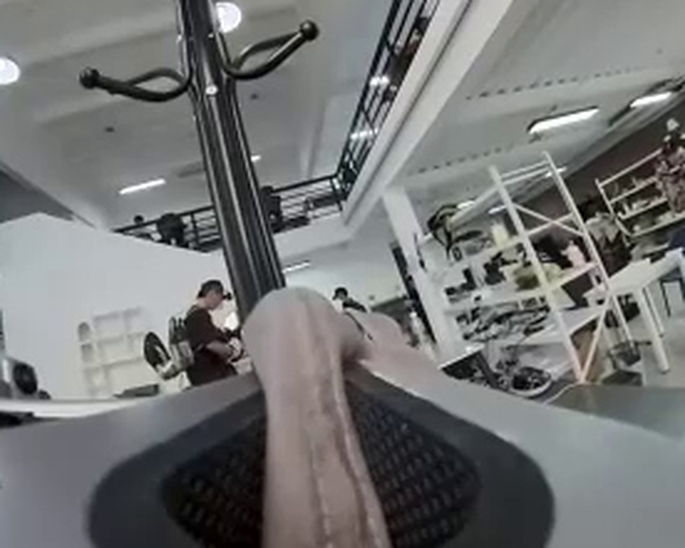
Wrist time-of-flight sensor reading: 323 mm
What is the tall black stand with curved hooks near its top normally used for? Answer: It is normally used for hanging up coats, hats or bags.
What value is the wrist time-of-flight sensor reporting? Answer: 323 mm
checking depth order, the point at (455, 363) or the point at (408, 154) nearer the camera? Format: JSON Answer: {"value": "point at (455, 363)"}
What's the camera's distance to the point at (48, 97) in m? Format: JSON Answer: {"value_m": 4.37}
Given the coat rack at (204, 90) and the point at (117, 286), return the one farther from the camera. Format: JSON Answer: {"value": "point at (117, 286)"}
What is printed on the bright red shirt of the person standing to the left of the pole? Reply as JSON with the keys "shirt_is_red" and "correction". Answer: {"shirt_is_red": false, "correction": "The person's shirt is dark, not bright red."}
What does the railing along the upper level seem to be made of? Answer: It seems to be made of dark-painted metal.
